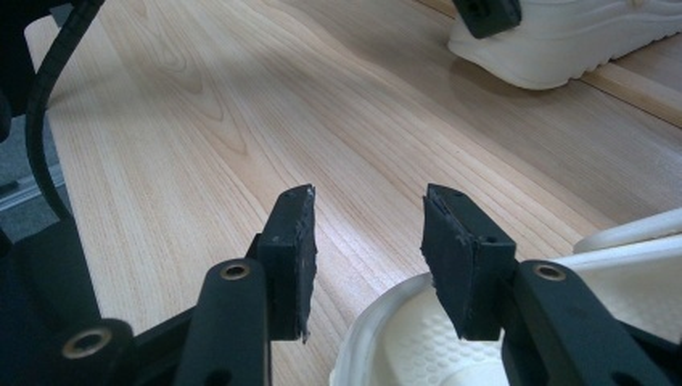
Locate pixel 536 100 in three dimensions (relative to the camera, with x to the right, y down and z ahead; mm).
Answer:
(137, -65, 241)

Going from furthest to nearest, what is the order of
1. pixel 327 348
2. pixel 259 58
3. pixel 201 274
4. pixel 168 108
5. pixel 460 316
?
1. pixel 259 58
2. pixel 168 108
3. pixel 201 274
4. pixel 327 348
5. pixel 460 316

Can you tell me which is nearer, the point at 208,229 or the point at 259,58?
the point at 208,229

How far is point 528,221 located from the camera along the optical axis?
0.597 feet

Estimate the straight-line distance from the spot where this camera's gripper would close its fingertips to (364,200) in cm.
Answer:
8.2

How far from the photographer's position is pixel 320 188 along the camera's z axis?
200 millimetres

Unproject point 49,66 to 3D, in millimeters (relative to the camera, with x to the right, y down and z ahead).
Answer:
(-205, -90, 245)

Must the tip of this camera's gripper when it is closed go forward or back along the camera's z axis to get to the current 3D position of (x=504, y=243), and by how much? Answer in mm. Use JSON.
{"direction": "back", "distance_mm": 39}

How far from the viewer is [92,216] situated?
0.196 meters

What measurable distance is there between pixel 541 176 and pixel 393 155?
0.086 m

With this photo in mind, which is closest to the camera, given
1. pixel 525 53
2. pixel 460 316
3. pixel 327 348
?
pixel 460 316

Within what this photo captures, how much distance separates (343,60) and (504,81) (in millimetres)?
121

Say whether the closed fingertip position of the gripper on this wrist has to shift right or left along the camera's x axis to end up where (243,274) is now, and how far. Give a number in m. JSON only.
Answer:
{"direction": "left", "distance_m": 0.028}

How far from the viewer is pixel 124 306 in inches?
6.43

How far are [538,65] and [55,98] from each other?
0.348 metres

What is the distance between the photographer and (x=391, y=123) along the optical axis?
232mm

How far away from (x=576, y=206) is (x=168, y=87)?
0.932 ft

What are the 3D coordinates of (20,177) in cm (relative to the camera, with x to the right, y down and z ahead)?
(-99.6, -5.0, 108.0)

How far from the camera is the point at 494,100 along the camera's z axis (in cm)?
24.2

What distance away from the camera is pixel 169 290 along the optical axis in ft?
0.548

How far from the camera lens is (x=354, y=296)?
0.161m

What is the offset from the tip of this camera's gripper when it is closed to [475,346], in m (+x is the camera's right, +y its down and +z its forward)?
(0.038, 0.044, 0.007)

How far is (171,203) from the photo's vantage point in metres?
0.199

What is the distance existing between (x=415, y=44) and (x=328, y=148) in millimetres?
138

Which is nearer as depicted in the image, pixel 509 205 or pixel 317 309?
pixel 317 309

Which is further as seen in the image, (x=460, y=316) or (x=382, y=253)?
(x=382, y=253)

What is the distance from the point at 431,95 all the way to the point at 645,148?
133mm
